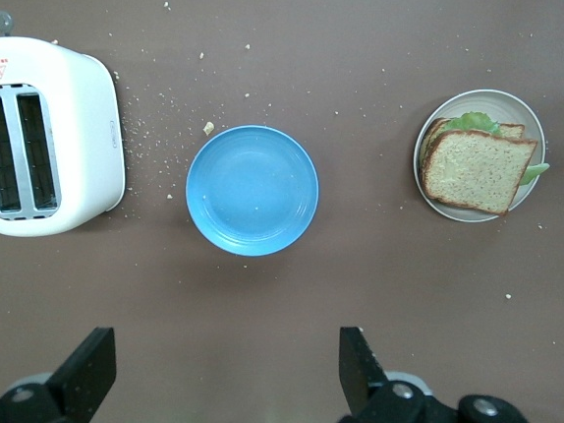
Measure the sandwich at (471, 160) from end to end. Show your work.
Actual size ≈ 17.2 cm
Endpoints: (420, 145), (532, 179)
Size in pixels = sqrt((532 - 420)^2 + (179 - 145)^2) = 117 px
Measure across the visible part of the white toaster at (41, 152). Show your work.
Actual size ≈ 21.4 cm
Endpoints: (25, 38), (54, 233)
Size in pixels = sqrt((54 - 25)^2 + (233 - 38)^2) = 197 px
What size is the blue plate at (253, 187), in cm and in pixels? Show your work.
Actual size ≈ 19.8 cm
Endpoints: (186, 190), (317, 190)
Size in pixels = 317 - 186 = 131 px
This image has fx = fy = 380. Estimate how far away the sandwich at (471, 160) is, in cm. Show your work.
Depth = focal length * actual size / size in pixels = 380 * 17.2 / 117 = 55.9 cm
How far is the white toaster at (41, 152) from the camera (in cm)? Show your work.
Depth = focal length * actual size / size in pixels = 380 * 21.4 / 197 = 41.3 cm
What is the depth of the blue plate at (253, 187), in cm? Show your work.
Depth = focal length * actual size / size in pixels = 380 * 19.8 / 131 = 57.4 cm
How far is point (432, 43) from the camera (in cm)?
55.9
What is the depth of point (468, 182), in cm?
53.6
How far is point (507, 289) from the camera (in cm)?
62.9
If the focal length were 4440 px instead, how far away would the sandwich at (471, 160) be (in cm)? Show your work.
Depth = focal length * actual size / size in pixels = 4440 * 17.2 / 117 = 652.7 cm
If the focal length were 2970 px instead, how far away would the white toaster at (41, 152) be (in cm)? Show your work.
Depth = focal length * actual size / size in pixels = 2970 * 21.4 / 197 = 322.6 cm
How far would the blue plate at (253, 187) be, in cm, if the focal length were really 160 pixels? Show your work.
Depth = focal length * actual size / size in pixels = 160 * 19.8 / 131 = 24.2 cm
